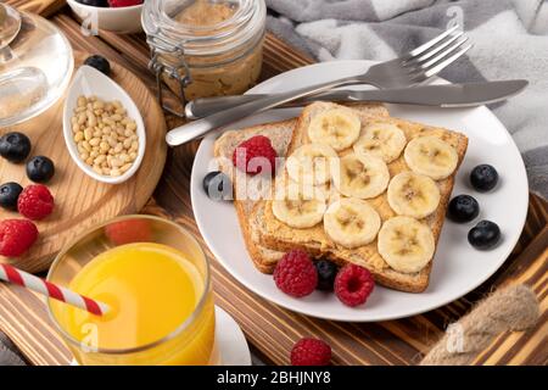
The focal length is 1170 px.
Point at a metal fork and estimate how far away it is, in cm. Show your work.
Location: (375, 77)
Endpoints: (166, 138), (470, 45)
Span in the image = sqrt((470 - 166)^2 + (138 - 45)^2) = 318 px
Physical span ≈ 21.1 cm
Distance = focal length * physical span / span in the image = 1170 * 21.1 / 318 = 77.6 cm
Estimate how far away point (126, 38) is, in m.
0.83
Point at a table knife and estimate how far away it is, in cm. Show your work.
Location: (382, 96)
Endpoints: (185, 109), (526, 84)
Span in the image = sqrt((526 - 185)^2 + (109 - 84)^2) = 342 px
Physical span ≈ 22.0 cm
Distance = focal length * physical span / span in the image = 1170 * 22.0 / 342 = 75.3 cm
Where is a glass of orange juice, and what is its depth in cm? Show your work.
Location: (137, 295)
Endpoints: (56, 257), (214, 332)
Span in the image = sqrt((214 - 56)^2 + (332 - 257)^2) = 175 px
Physical span ≈ 9.1 cm
Distance = focal length * physical span / span in the image = 1170 * 9.1 / 175 = 60.8 cm
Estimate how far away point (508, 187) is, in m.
0.71
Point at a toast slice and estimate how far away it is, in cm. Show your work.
Location: (379, 202)
Endpoints: (262, 244), (464, 154)
Span in the image = sqrt((464 - 262)^2 + (244 - 154)^2) = 221 px
Physical span ≈ 12.9 cm
Distance = focal length * physical span / span in the image = 1170 * 12.9 / 221 = 68.3 cm
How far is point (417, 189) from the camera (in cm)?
69.8
